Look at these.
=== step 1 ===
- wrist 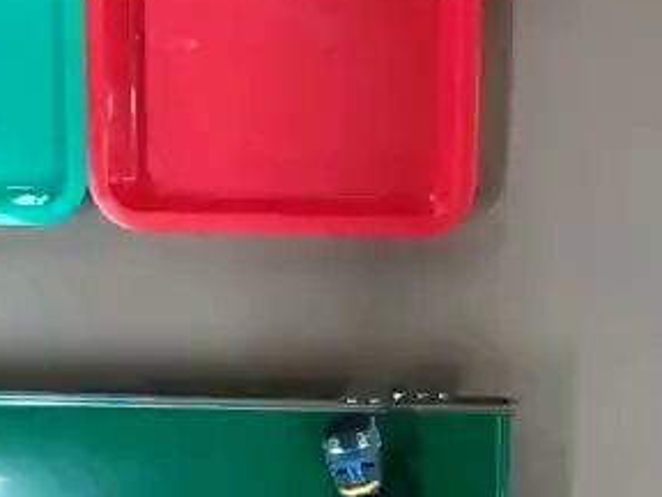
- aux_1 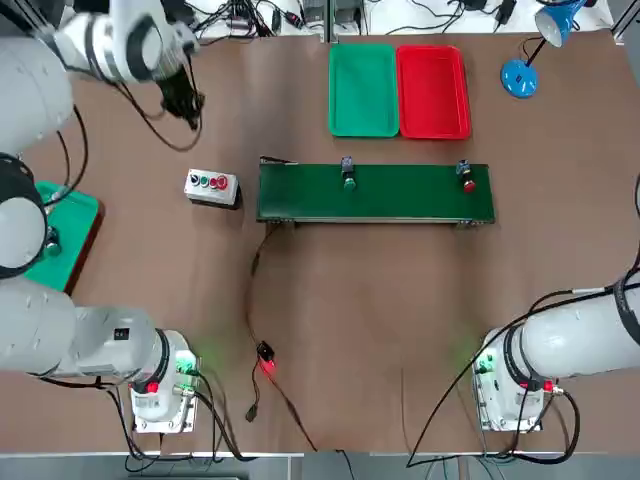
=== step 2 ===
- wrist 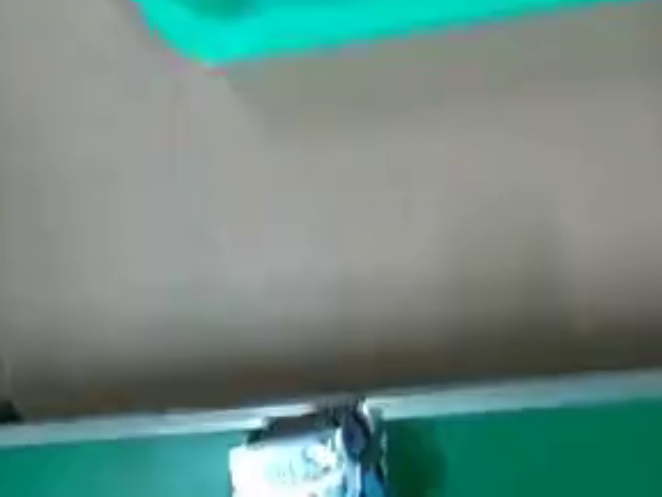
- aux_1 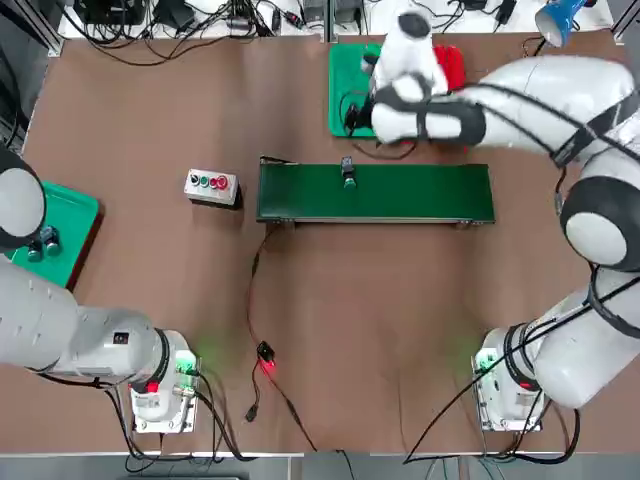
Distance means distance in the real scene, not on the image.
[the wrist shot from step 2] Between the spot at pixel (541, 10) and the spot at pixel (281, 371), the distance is 16.4cm.
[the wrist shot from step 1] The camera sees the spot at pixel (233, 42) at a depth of 62.9cm.
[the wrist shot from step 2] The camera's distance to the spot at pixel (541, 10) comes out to 27.5cm.
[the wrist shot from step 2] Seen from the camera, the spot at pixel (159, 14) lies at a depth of 31.7cm.
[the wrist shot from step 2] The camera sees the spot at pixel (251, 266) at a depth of 34.6cm.
